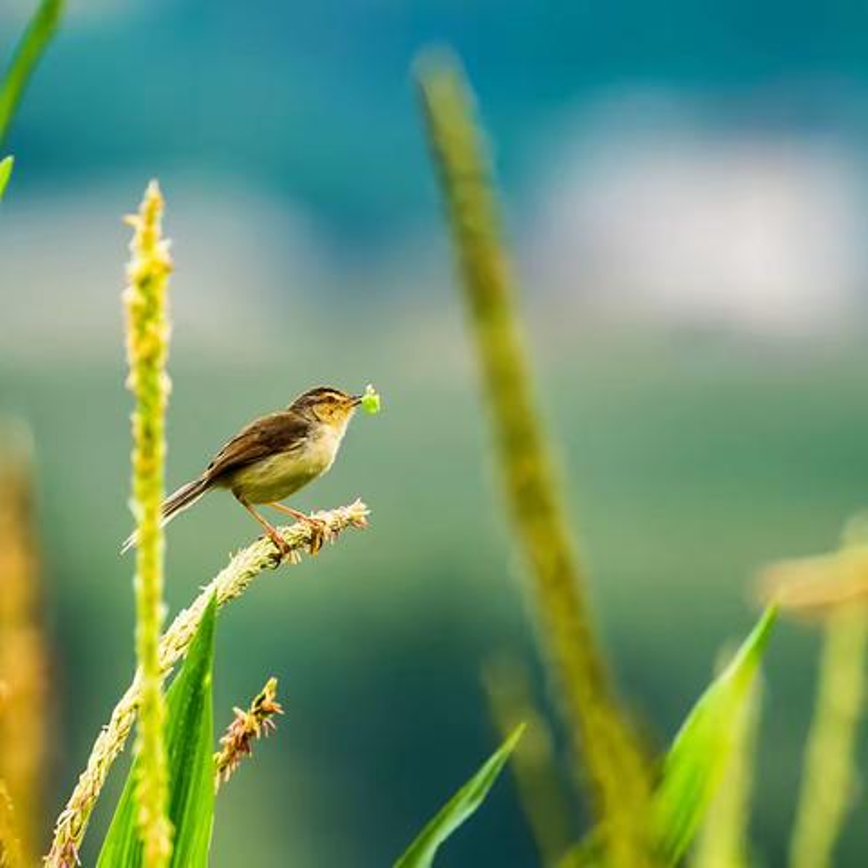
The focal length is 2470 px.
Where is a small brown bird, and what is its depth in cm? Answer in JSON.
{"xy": [275, 460], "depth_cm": 99.2}
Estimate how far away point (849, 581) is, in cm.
45.1
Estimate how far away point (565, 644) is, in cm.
44.7
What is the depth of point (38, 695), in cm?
50.0
